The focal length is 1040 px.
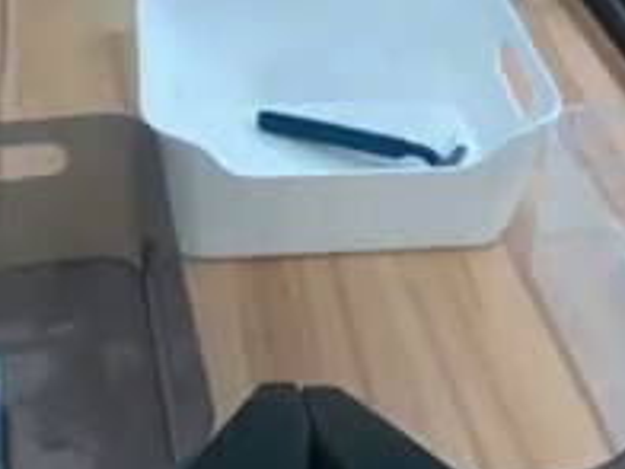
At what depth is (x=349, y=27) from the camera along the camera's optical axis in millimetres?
585

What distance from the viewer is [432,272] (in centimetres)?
52.0

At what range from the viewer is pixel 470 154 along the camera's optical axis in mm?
576

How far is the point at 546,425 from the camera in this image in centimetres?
46.0

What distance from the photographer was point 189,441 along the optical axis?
1.389ft

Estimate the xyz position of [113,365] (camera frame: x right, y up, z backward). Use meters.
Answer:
(-0.091, -0.059, -0.460)

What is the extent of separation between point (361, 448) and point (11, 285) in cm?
43.0

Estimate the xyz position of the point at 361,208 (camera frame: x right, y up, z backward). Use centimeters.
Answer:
(2.2, 1.2, -50.1)

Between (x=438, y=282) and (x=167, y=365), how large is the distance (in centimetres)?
14.4

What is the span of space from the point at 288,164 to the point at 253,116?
0.04m

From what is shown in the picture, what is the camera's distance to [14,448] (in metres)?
0.42

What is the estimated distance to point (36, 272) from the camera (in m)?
0.50

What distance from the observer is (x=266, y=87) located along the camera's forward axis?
0.59m

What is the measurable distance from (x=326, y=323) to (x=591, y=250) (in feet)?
0.41

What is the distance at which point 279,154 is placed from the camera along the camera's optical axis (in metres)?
0.57

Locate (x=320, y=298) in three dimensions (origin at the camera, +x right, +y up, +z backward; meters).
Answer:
(0.002, -0.031, -0.504)
